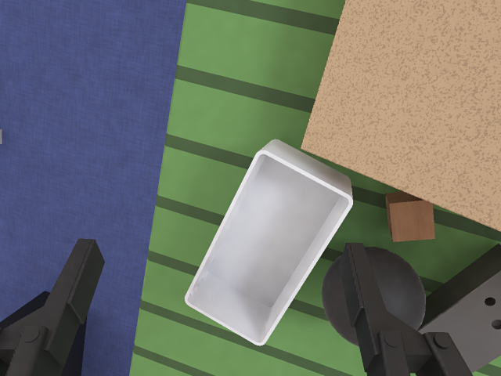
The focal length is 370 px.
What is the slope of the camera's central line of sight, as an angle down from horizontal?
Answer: 70°
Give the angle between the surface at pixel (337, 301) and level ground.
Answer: 48°
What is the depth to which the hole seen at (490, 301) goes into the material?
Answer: 0.7cm
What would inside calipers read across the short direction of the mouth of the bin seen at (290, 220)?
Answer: 5.3cm
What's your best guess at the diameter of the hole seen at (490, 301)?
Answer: 0.5cm
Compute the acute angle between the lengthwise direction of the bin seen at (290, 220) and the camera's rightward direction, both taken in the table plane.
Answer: 64°
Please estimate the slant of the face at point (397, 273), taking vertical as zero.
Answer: 27°
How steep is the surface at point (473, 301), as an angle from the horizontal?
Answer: 0°
